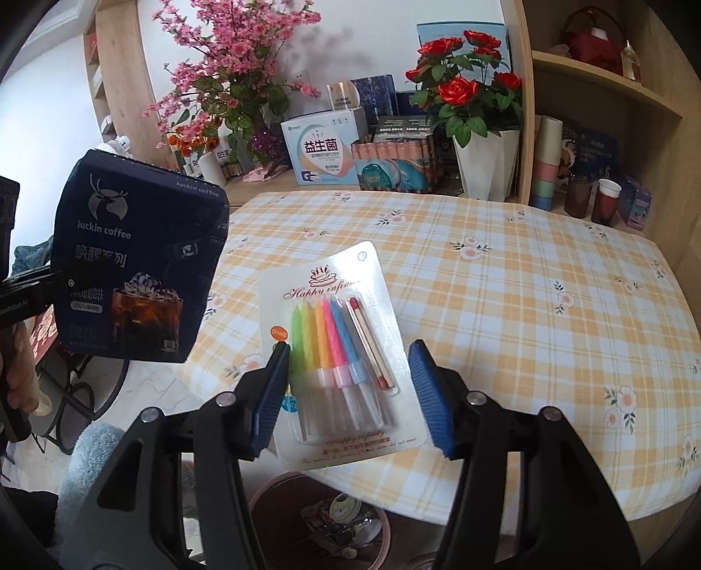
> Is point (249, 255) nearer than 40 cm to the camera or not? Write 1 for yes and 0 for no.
0
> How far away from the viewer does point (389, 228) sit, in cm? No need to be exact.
51 cm.
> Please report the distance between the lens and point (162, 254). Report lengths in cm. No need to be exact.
16 cm.
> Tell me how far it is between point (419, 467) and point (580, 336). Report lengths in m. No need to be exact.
0.26 m.
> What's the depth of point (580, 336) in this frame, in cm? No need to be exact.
25 cm.
